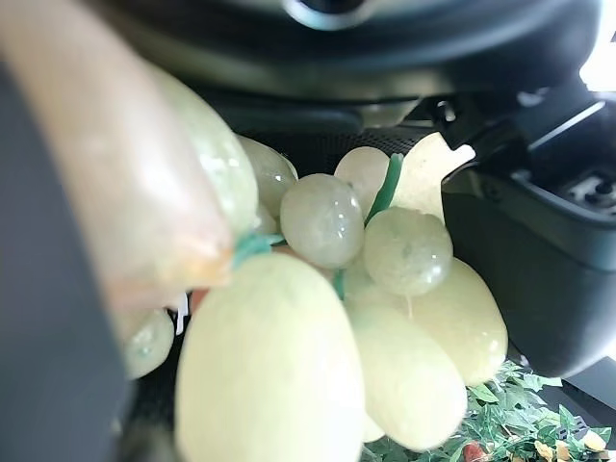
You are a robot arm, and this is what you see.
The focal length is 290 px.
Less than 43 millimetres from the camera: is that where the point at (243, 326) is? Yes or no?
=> no
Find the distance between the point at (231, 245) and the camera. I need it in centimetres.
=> 6 centimetres
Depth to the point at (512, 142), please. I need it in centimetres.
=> 5 centimetres
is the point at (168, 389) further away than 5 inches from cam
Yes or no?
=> no
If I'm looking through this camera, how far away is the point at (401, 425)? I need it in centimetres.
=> 7 centimetres
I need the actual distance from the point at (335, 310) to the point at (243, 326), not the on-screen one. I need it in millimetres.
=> 22 millimetres
